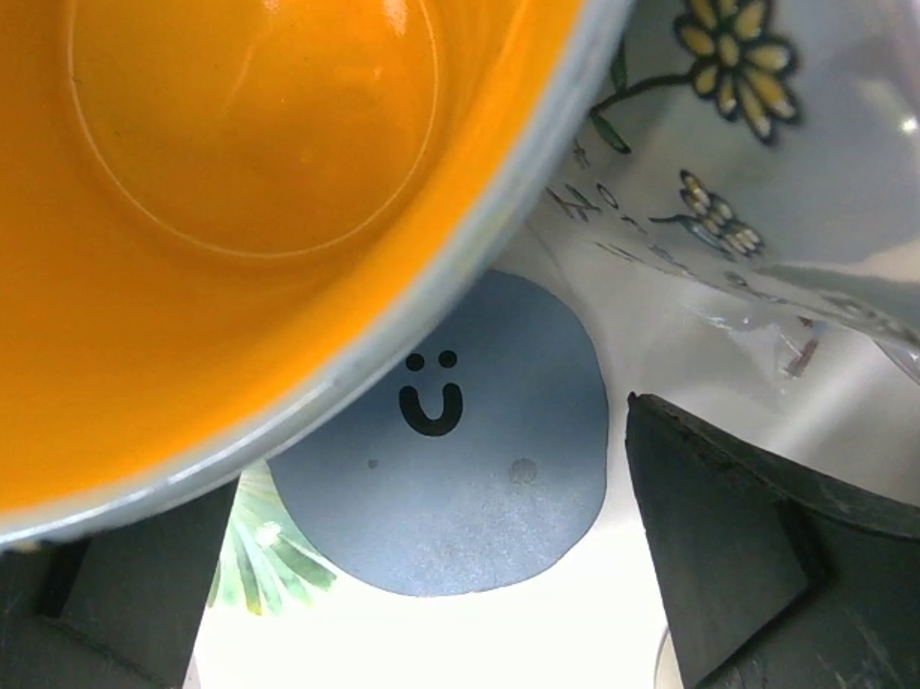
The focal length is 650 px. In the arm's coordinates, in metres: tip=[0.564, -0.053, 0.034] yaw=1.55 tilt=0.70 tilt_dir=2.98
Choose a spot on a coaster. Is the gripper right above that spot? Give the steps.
Coaster: pixel (442, 486)
Going straight down, the gripper lands at: (432, 405)
Error right in the image ≈ 0.002 m
Error up in the image ≈ -0.021 m
Image right, in the arm's axes = (cos(yaw), sin(yaw)) = (cos(1.55), sin(1.55)) = (0.021, 1.000)
Image up, in the arm's axes = (-sin(yaw), cos(yaw)) = (-1.000, 0.021)
Move = error right * image right + error up * image up = 0.002 * (0.021, 1.000) + (-0.021) * (-1.000, 0.021) = (0.021, 0.002) m
Goal = tip + move = (0.564, -0.053) + (0.021, 0.002) = (0.585, -0.051) m
Length of the move = sqrt(0.021^2 + 0.002^2) = 0.021 m
Lined up (within 0.02 m)? 0.021 >= 0.02, so no
